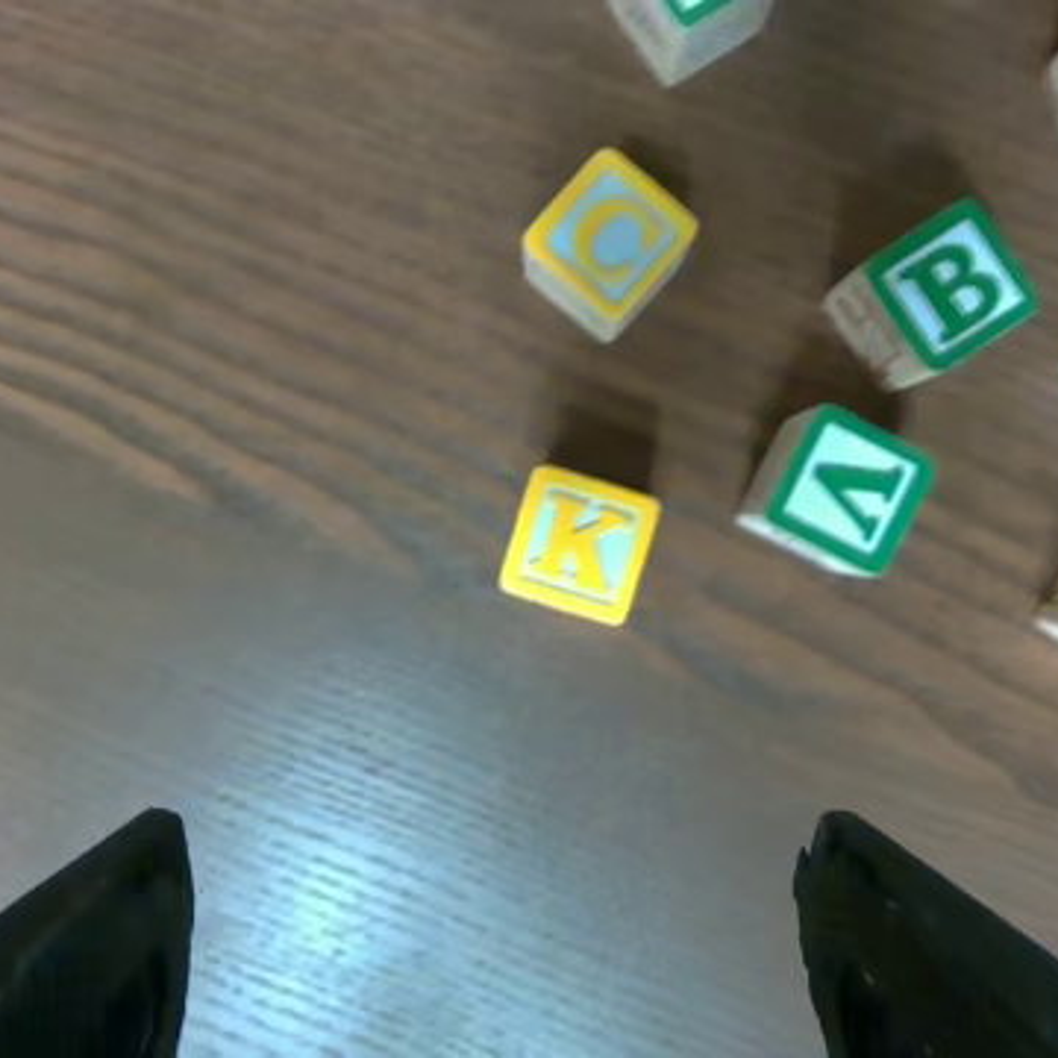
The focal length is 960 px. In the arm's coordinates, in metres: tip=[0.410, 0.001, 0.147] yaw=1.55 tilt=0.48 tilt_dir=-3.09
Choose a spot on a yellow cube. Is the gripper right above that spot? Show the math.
Yellow cube: at (589, 518)
Where the gripper would land: (507, 674)
Offset right in the image ≈ 0.018 m
Offset up in the image ≈ 0.039 m
Image right, in the arm's axes = (cos(yaw), sin(yaw)) = (cos(1.55), sin(1.55)) = (0.021, 1.000)
Image up, in the arm's axes = (-sin(yaw), cos(yaw)) = (-1.000, 0.021)
Move = offset right × image right + offset up × image up = 0.018 × (0.021, 1.000) + 0.039 × (-1.000, 0.021) = (-0.039, 0.019) m
Goal = tip + move = (0.410, 0.001) + (-0.039, 0.019) = (0.371, 0.020) m
Distance to move = √((-0.039)² + 0.019²) = 0.043 m
Lined up (within 0.02 m)? 0.043 ≥ 0.02, so no
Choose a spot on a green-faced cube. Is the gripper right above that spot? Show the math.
Green-faced cube: at (930, 304)
Where the gripper would land: (507, 674)
Offset right in the image ≈ 0.094 m
Offset up in the image ≈ 0.088 m
Image right, in the arm's axes = (cos(yaw), sin(yaw)) = (cos(1.55), sin(1.55)) = (0.021, 1.000)
Image up, in the arm's axes = (-sin(yaw), cos(yaw)) = (-1.000, 0.021)
Move = offset right × image right + offset up × image up = 0.094 × (0.021, 1.000) + 0.088 × (-1.000, 0.021) = (-0.086, 0.096) m
Goal = tip + move = (0.410, 0.001) + (-0.086, 0.096) = (0.324, 0.097) m
Distance to move = √((-0.086)² + 0.096²) = 0.129 m
Lined up (within 0.02 m)? 0.129 ≥ 0.02, so no
